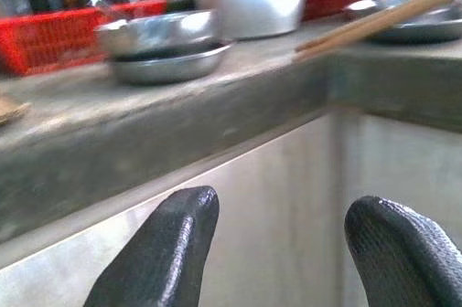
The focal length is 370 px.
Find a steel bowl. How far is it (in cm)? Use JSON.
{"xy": [139, 39], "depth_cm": 39.1}
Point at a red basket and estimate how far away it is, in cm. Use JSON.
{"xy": [37, 44], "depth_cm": 56.1}
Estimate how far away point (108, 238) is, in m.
0.353
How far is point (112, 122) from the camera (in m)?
0.326
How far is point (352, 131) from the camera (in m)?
0.543
